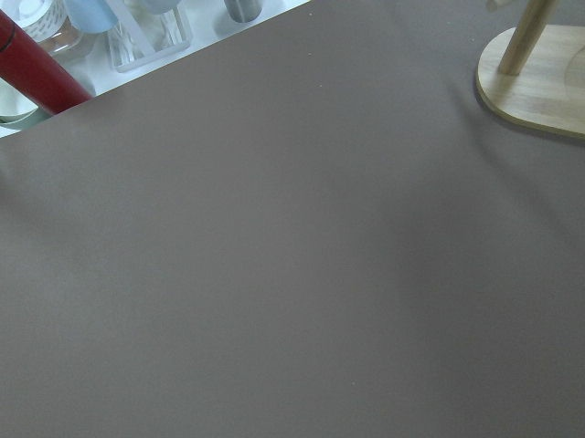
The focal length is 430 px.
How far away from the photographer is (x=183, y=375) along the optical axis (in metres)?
0.441

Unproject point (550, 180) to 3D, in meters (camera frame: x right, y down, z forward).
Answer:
(0.268, -0.043, 0.441)

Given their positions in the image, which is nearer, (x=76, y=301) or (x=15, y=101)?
(x=76, y=301)

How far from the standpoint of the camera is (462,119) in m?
0.476

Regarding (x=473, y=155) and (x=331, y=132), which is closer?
(x=473, y=155)

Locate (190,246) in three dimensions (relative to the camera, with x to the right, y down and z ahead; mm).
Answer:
(-116, 29, 483)

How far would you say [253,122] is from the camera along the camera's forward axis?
51.8cm

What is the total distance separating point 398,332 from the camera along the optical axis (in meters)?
0.420

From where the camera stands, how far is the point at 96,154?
1.774 feet

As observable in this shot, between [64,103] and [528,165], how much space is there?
2.001 ft

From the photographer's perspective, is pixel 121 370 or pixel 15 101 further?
pixel 15 101

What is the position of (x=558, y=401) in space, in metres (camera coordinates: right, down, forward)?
(0.240, 0.162, 0.381)

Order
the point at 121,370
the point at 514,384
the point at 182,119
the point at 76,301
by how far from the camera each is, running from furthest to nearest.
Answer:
the point at 182,119 > the point at 76,301 > the point at 121,370 > the point at 514,384

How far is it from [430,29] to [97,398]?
568 millimetres

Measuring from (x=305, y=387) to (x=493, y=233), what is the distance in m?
0.245

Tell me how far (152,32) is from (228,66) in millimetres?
252

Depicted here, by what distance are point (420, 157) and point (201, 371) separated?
1.077 feet

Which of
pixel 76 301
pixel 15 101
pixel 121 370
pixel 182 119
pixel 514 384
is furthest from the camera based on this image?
pixel 15 101

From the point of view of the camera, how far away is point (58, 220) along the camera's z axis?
0.521 metres

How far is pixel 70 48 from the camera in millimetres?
713

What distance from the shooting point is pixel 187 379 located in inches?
17.30

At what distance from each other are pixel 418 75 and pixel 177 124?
0.980 feet

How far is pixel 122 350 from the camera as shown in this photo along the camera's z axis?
0.459 meters
